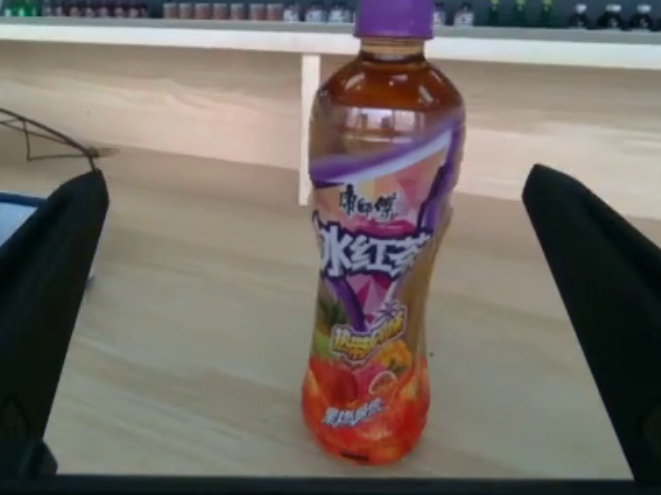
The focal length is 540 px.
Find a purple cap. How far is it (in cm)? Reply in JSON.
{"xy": [393, 10], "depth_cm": 19.6}
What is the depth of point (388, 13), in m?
0.196
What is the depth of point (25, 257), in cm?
9.4
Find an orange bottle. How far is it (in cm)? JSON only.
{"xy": [387, 125], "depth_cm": 19.8}
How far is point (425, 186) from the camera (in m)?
0.207
